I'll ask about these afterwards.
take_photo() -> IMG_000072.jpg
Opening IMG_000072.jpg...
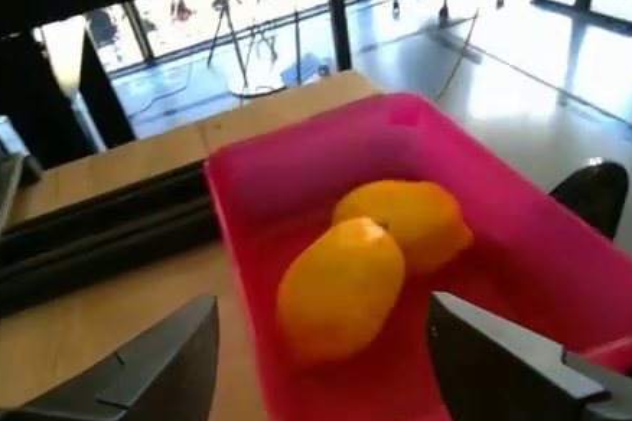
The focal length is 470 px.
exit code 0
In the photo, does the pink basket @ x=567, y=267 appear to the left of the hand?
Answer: No
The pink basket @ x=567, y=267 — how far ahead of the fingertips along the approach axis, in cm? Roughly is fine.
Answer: Around 6cm
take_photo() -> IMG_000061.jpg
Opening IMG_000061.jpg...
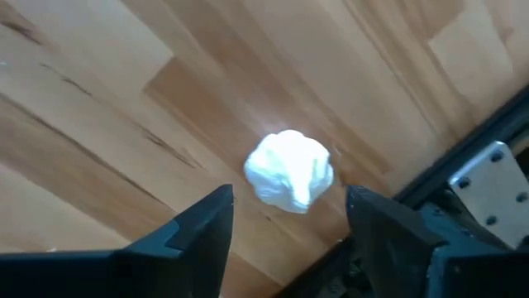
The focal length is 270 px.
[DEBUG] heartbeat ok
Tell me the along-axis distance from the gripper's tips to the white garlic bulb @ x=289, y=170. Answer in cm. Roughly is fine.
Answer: Around 5cm
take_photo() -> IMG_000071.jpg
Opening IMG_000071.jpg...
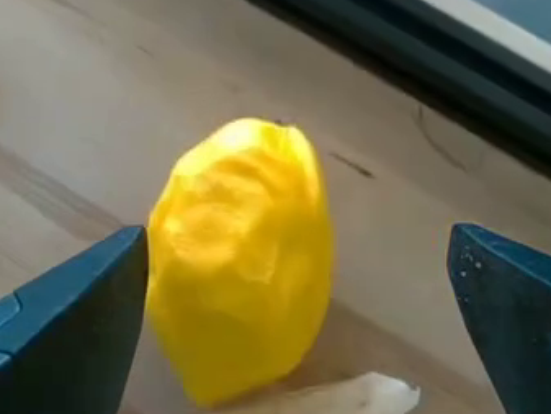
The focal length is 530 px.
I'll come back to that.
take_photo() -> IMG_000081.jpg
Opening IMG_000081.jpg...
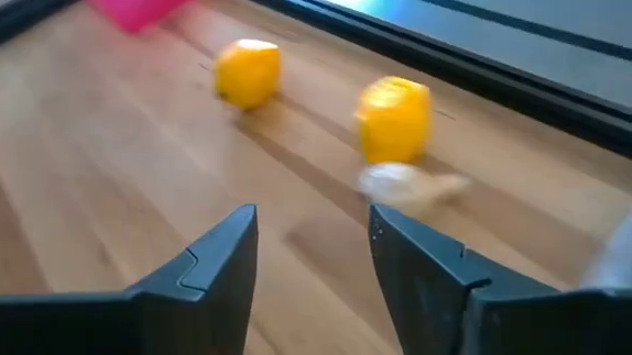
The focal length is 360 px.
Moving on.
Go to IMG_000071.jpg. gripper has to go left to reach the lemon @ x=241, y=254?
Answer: Yes
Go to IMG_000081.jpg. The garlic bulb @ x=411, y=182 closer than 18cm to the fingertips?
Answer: Yes
